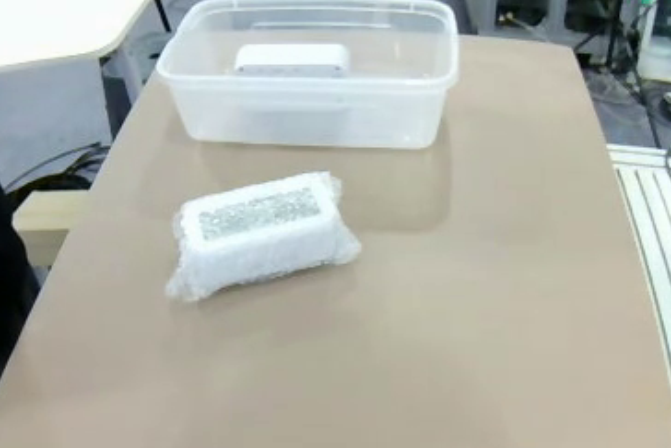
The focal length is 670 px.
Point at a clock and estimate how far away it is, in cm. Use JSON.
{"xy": [290, 58], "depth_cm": 74.1}
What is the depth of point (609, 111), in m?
2.197
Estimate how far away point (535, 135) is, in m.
0.734
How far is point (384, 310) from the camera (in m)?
0.592
